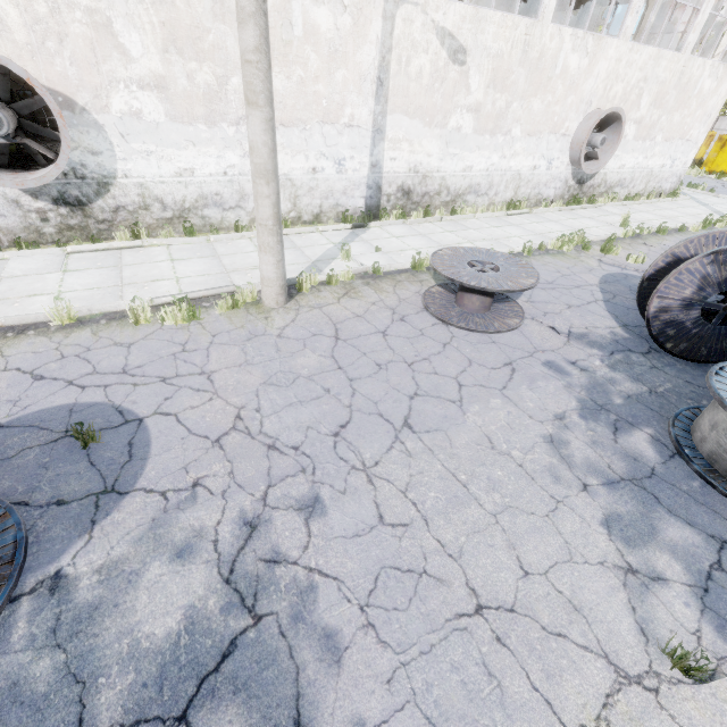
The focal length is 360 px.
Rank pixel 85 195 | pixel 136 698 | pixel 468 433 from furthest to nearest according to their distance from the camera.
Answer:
pixel 85 195 → pixel 468 433 → pixel 136 698

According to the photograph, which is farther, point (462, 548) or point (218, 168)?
point (218, 168)

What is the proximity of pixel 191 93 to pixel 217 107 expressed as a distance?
566 mm

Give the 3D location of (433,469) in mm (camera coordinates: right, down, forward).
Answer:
(809, 1230, 4211)

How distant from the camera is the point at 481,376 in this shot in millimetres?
5684

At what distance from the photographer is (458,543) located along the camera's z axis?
3.54 meters

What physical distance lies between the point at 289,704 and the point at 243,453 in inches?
90.5

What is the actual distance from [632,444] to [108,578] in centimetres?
597

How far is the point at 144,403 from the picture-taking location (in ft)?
15.4

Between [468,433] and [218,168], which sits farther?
[218,168]

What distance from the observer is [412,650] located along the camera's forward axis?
9.31 feet

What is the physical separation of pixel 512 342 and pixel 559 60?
37.7 feet

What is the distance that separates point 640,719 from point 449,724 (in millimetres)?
1400

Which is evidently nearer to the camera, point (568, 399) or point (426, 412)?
point (426, 412)

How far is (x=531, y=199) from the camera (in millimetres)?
14781

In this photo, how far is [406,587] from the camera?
319cm

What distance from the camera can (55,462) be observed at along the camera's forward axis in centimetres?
391

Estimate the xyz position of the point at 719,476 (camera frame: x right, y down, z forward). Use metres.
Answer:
(4.29, 1.36, 4.38)

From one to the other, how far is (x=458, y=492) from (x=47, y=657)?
3.68 metres

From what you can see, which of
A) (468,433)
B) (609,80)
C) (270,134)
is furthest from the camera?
(609,80)

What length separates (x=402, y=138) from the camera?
10.9 metres

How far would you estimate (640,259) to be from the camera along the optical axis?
10344mm

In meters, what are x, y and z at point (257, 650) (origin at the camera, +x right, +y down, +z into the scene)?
(-0.81, 2.18, 2.77)
